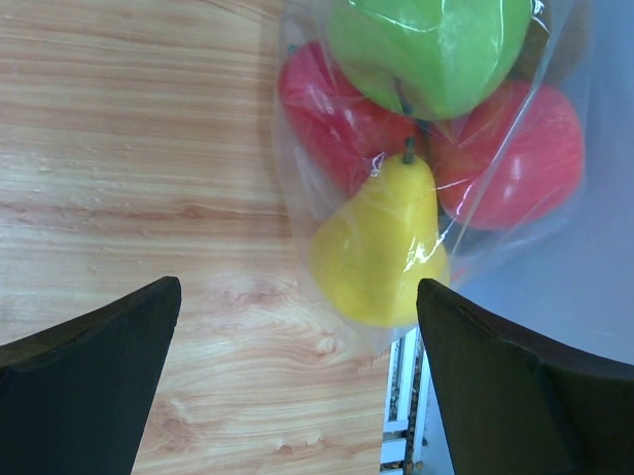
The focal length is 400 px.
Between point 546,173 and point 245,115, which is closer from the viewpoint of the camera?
point 546,173

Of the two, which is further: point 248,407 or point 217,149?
point 248,407

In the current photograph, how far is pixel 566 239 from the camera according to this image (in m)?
0.234

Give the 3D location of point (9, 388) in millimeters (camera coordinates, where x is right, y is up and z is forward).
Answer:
(-52, -26, 67)

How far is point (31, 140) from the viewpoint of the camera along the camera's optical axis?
215 mm

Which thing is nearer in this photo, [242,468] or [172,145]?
[172,145]

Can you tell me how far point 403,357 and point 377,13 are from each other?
10.29 inches

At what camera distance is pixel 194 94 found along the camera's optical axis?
0.235 meters

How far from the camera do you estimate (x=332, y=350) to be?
0.290 meters

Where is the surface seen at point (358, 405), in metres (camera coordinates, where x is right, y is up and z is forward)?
(0.032, -0.128, 0.305)

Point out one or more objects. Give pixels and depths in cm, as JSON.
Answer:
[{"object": "lime green fruit", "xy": [430, 44], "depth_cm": 13.6}, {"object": "zip-top bag", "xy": [298, 188], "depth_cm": 26.3}, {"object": "yellow pear", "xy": [384, 244], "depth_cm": 18.7}]

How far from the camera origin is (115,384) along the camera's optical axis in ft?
0.338

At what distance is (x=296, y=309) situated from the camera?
0.277 meters

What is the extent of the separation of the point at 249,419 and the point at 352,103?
0.727 ft

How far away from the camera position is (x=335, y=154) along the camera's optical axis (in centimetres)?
21.1

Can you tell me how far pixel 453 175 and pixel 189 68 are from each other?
0.531 ft

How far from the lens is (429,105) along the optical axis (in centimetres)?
16.0

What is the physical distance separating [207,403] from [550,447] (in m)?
0.244
